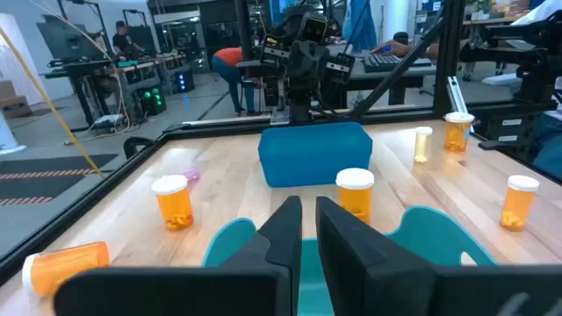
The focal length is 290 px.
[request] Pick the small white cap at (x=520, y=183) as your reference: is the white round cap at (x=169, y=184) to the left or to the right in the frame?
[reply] left
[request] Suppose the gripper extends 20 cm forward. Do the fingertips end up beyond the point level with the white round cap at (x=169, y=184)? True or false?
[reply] false
